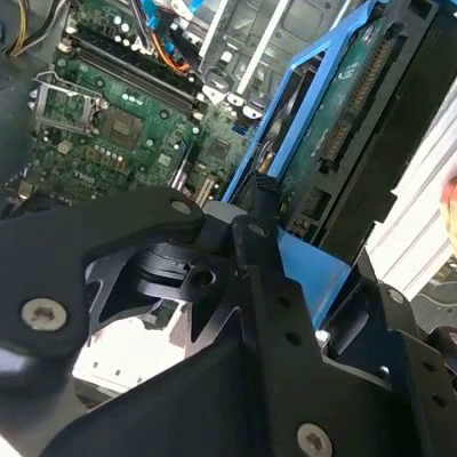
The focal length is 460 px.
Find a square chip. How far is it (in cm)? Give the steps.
Location: (122, 127)
Opposite edges: (104, 120), (139, 136)
Apparent size = √((139 - 104)² + (136 - 120)²) = 38 px
True size ≈ 4.3 cm
Depth = focal length × true size / apparent size = 460 × 4.3 / 38 = 52.1 cm
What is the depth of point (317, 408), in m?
0.07
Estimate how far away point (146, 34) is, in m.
0.42
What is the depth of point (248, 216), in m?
0.12
